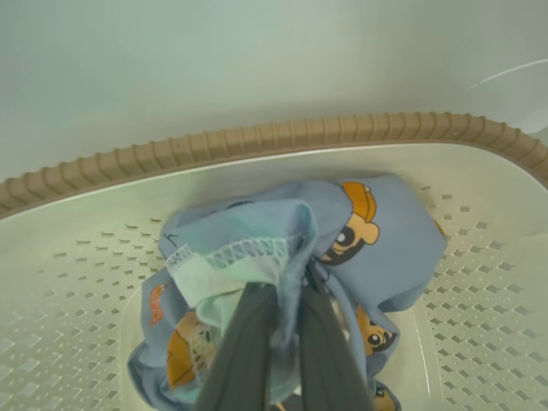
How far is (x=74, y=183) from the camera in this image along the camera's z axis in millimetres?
104

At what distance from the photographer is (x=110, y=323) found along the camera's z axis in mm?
200

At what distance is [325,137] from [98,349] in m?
0.20

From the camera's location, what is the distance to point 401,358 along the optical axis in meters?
0.22

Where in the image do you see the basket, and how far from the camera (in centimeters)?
[327,132], 11.1 centimeters

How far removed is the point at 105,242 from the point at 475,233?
0.20 metres

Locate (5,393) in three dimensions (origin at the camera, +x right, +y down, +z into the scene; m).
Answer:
(-0.131, 0.092, 0.137)

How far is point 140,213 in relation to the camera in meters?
0.14

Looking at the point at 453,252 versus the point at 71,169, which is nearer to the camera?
the point at 71,169

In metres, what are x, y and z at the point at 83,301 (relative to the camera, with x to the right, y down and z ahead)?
(-0.117, 0.059, 0.178)

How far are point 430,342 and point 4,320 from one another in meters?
0.27

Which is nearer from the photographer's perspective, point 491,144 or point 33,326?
point 491,144

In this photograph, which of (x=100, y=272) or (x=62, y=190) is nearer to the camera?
(x=62, y=190)

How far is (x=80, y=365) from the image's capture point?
0.18 metres

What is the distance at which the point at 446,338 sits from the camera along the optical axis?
19.8cm

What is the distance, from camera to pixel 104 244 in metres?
0.16

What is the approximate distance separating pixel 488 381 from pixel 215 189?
8.13 inches

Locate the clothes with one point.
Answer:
(390, 245)

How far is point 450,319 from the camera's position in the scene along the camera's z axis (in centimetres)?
19.3
